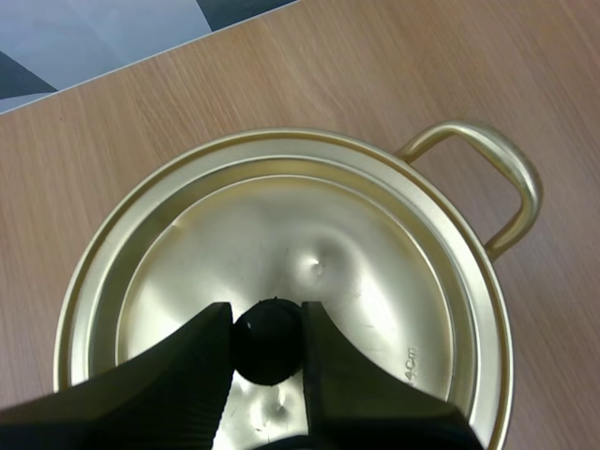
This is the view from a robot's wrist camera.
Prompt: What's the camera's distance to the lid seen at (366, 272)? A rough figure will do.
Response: 14 centimetres

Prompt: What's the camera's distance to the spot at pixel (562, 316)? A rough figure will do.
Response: 20 centimetres

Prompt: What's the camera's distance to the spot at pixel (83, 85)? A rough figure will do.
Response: 24 centimetres

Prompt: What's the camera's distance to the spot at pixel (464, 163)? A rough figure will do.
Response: 22 centimetres

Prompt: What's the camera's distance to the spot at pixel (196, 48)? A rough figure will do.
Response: 24 centimetres

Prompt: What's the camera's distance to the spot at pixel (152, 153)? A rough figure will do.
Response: 23 centimetres

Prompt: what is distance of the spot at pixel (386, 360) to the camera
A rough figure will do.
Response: 13 centimetres

